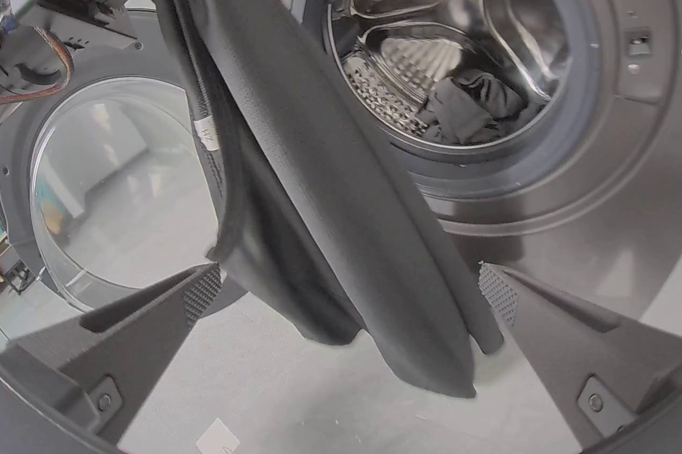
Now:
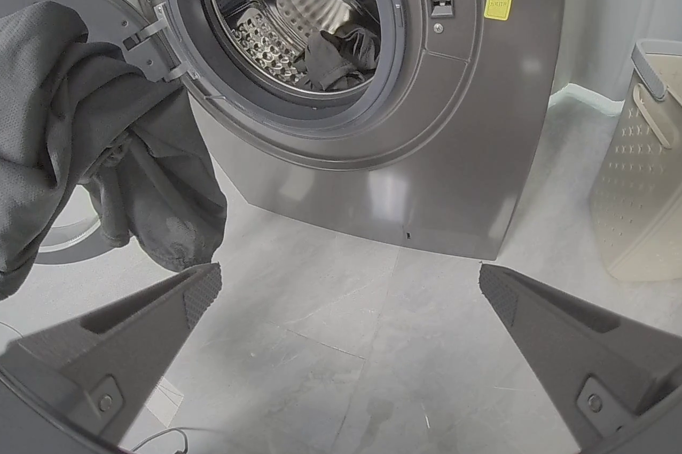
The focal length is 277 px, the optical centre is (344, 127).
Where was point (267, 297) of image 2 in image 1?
[377, 373]
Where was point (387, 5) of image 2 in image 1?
[582, 44]
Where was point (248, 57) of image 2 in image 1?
[371, 110]
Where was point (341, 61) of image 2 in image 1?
[478, 110]
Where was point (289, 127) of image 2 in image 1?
[430, 188]
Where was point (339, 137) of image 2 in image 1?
[494, 199]
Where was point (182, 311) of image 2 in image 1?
on the gripper
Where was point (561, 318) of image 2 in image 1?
on the gripper
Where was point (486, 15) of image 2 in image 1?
out of view
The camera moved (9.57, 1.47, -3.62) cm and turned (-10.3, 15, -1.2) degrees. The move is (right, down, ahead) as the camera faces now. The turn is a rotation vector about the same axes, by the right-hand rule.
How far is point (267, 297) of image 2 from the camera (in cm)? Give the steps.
Same point in image 1: (377, 373)
Lens distortion: too large to triangulate
Estimated depth ≈ 50.6 cm
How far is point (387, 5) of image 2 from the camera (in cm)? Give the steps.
Same point in image 1: (582, 44)
Lens distortion: too large to triangulate
Estimated depth ≈ 22.7 cm
